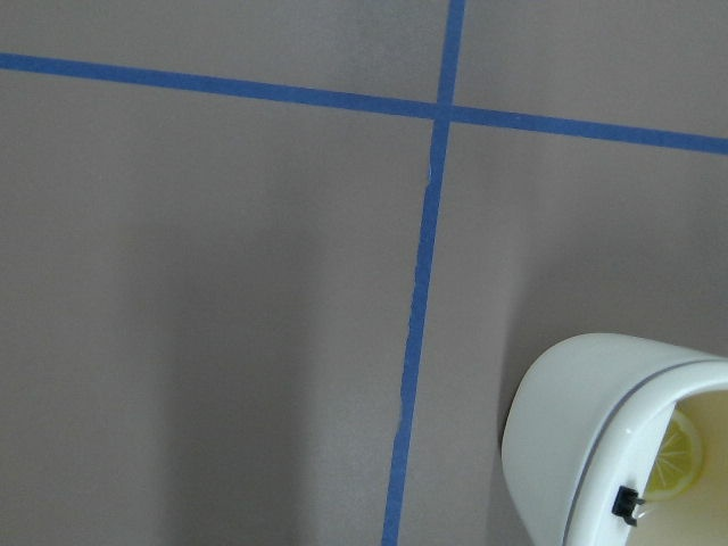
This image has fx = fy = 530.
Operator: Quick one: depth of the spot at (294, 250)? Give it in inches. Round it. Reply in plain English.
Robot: The camera is separated from the spot at (294, 250) by 13 in.
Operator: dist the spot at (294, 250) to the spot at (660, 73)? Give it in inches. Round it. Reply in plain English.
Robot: Measured in 3D, the distance from the spot at (294, 250) to the spot at (660, 73) is 10 in.
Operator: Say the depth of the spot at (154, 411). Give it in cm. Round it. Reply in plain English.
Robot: In this image, the depth of the spot at (154, 411) is roughly 33 cm.
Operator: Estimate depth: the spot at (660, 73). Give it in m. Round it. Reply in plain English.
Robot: The spot at (660, 73) sits 0.33 m from the camera.
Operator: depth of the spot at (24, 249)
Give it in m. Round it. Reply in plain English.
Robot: The camera is separated from the spot at (24, 249) by 0.33 m.
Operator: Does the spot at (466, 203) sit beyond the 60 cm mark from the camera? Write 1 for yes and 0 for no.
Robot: 0
